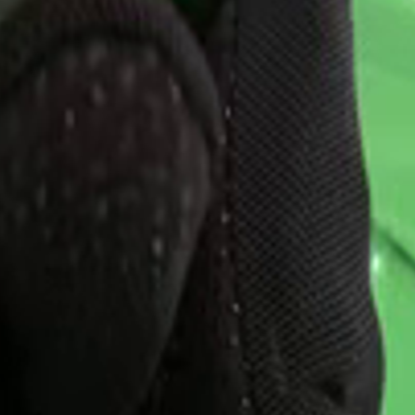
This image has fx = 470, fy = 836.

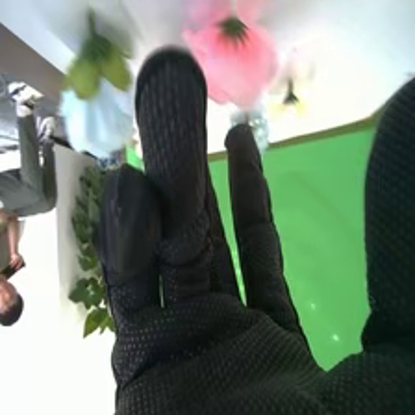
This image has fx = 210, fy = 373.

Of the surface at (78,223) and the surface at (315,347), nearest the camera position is the surface at (315,347).
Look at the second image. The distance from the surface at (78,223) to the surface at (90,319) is 0.69 meters.
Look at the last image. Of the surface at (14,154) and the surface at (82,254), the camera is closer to the surface at (14,154).
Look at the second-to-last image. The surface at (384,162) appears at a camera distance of 1.40 meters.
